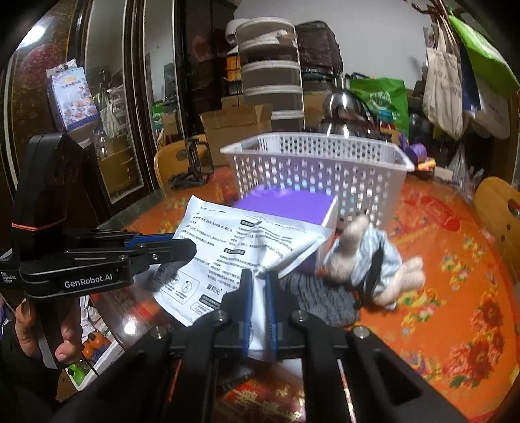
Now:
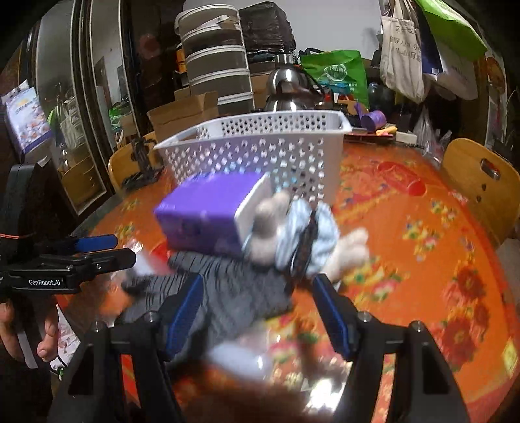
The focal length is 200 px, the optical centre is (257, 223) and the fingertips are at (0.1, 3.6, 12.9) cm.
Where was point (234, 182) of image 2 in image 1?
[297, 199]
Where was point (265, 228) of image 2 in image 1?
[350, 248]
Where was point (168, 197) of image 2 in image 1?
[239, 203]
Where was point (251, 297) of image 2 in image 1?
[326, 310]
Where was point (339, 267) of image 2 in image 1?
[399, 289]
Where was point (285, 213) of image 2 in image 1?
[363, 236]
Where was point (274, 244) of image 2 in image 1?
[352, 262]
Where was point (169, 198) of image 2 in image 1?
[242, 204]
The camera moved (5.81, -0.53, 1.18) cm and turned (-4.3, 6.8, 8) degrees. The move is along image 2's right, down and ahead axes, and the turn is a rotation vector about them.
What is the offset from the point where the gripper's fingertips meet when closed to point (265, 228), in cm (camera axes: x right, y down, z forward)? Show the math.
In image 1: (350, 248)
Lens distortion: too large to triangulate
Depth by eye ≈ 16.0 cm
Right of the camera = (x − centre x) × depth ÷ focal length = (265 − 257) × 16.0 ÷ 200 = 0.6 cm
Down from the camera = (y − centre y) × depth ÷ focal length = (228 − 223) × 16.0 ÷ 200 = 0.4 cm
From the fingertips = (right, down, depth) − fingertips = (0.6, 0.4, 16.0) − (0.1, 3.6, 12.9) = (0.5, -3.2, 3.1) cm
Between the fingers? no
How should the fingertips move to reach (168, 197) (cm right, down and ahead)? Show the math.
In image 1: (239, 203)
Lens distortion: too large to triangulate
Depth by eye ≈ 23.8 cm
Right of the camera ≈ -11.4 cm
Down from the camera ≈ -3.3 cm
From the fingertips = (right, down, depth) − fingertips = (-11.4, -3.3, 23.8) − (0.1, 3.6, 12.9) = (-11.5, -6.9, 10.9) cm
Between the fingers? no
